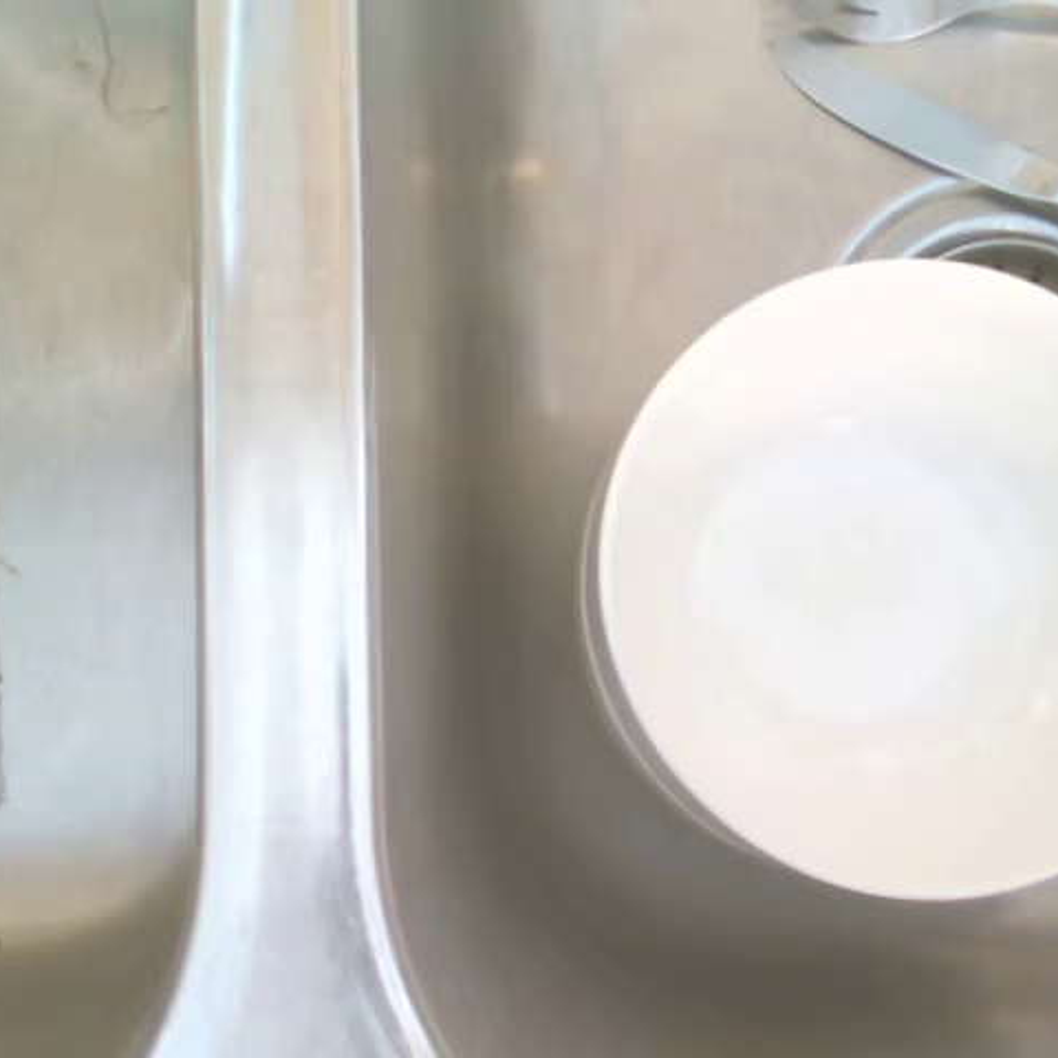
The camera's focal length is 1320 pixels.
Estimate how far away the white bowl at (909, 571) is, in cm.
33.6
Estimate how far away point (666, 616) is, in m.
0.351
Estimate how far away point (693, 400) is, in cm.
34.3
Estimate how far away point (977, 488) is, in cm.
35.9
